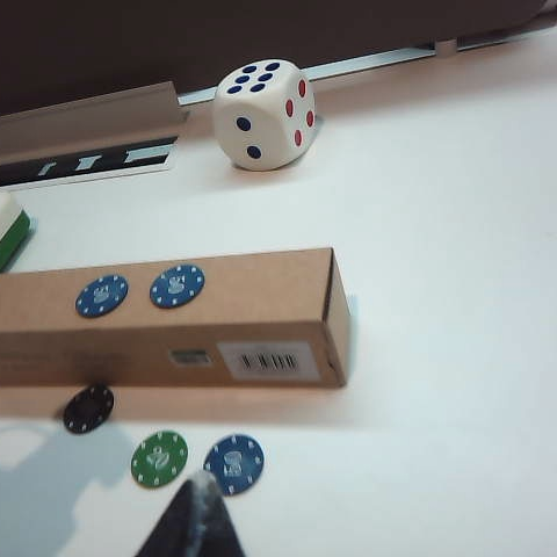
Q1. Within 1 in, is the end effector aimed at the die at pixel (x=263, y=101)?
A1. No

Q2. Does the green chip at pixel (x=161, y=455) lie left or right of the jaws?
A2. Left

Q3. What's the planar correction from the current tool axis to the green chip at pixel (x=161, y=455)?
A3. 52 mm to the left, then 199 mm down

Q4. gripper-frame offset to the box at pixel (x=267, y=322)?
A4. 16 mm to the right, then 104 mm down, then 189 mm forward

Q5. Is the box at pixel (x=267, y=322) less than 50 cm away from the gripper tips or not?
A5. Yes

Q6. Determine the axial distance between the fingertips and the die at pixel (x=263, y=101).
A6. Around 447 mm

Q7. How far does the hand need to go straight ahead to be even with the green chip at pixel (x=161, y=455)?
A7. Around 171 mm

